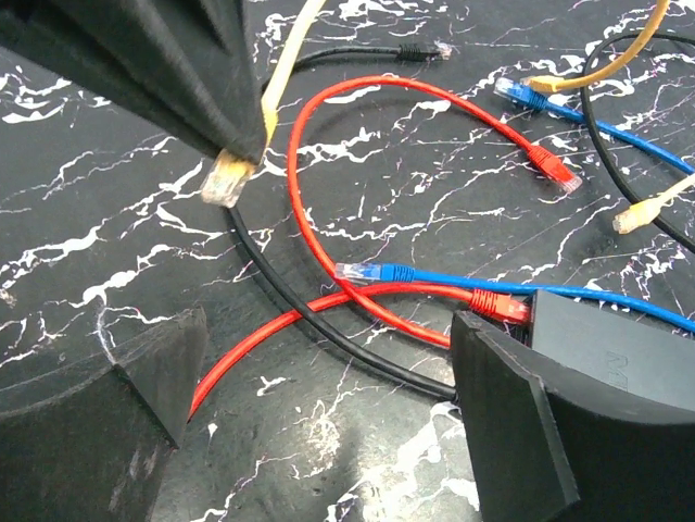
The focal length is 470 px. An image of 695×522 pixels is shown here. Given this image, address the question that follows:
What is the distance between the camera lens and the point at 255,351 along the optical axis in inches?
9.90

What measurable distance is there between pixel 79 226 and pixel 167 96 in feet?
0.584

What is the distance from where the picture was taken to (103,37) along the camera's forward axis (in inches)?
4.33

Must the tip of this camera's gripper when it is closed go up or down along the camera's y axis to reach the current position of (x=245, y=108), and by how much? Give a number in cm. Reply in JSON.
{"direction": "up", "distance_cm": 6.8}

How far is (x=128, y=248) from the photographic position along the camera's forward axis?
26.8 cm

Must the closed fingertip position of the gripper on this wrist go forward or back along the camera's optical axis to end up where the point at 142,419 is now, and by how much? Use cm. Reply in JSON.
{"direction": "back", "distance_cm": 4.6}

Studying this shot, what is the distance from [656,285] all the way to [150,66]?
0.331 m

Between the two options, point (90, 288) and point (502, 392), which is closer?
point (502, 392)

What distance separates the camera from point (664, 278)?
31.8 centimetres

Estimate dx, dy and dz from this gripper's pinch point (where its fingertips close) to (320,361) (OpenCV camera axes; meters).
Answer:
(-0.007, 0.035, 0.105)

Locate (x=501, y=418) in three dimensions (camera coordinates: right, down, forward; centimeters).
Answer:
(3.2, 3.3, 9.8)

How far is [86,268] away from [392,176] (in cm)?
19.6

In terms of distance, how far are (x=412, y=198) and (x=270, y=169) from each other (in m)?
0.096

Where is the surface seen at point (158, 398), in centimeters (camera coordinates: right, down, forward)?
(-4.4, 3.2, 11.0)

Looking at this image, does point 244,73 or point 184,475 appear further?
point 184,475

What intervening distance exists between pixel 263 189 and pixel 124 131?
10.0 cm

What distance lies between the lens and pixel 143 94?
0.455ft

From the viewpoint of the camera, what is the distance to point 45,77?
0.317 m

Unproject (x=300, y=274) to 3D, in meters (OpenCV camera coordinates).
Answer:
(-0.028, 0.008, 0.277)

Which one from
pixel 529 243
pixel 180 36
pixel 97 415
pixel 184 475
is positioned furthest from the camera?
pixel 529 243

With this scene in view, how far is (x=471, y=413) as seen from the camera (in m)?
0.121

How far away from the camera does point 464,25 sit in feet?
1.371

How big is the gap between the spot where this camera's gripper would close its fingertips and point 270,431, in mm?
111

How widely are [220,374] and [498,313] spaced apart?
0.156 metres

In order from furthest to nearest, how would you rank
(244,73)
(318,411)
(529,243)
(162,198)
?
(529,243) > (162,198) > (318,411) > (244,73)

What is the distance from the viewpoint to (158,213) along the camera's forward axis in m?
0.282
